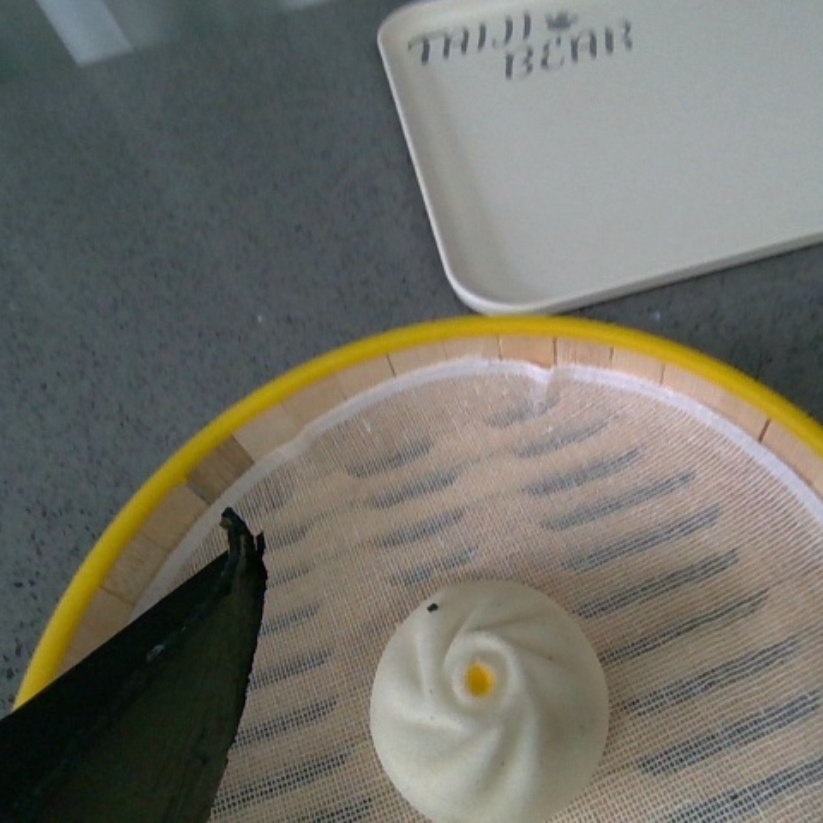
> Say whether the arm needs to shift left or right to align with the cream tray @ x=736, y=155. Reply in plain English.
Hmm, right.
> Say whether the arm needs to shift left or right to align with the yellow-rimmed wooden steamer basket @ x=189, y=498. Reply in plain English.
Hmm, left.
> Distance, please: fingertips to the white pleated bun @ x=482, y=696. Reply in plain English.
The gap is 0.060 m.
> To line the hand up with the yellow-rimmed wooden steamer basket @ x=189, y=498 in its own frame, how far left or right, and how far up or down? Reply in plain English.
Aligning the claw with the yellow-rimmed wooden steamer basket @ x=189, y=498 in the gripper's frame takes 0.092 m left and 0.048 m down.
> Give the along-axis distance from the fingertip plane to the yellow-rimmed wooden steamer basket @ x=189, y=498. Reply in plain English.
About 0.082 m.
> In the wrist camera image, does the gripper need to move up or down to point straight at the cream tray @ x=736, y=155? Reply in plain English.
Shift up, then it points at the cream tray @ x=736, y=155.
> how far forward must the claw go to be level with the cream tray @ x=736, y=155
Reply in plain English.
0.277 m.
